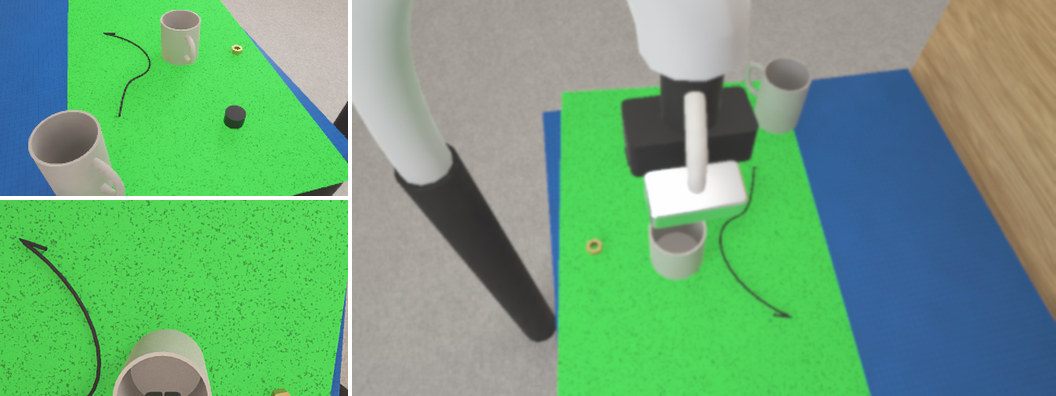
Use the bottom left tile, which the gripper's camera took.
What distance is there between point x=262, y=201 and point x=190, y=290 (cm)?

Estimated: 10.3 centimetres.

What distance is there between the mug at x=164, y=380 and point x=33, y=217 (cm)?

Estimated: 19.1 centimetres.

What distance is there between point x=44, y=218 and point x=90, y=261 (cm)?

Estimated: 5.6 centimetres.

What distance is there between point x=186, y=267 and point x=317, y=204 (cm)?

Estimated: 13.2 centimetres.

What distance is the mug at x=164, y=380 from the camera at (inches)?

The depth is 13.0 inches.

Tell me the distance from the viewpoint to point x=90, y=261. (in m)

Roughly 0.322 metres.

